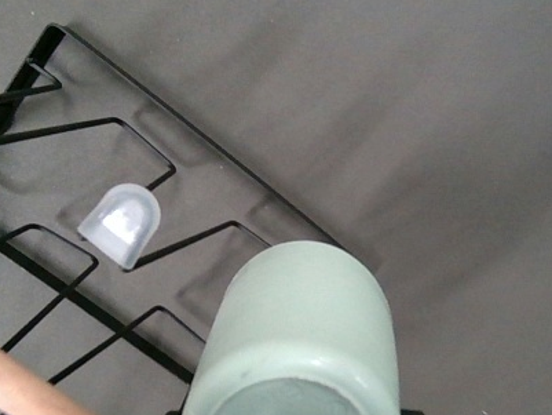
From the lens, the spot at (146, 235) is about 17 centimeters away.
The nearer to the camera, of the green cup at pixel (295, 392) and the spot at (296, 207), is the green cup at pixel (295, 392).
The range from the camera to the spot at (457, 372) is 34 centimeters.
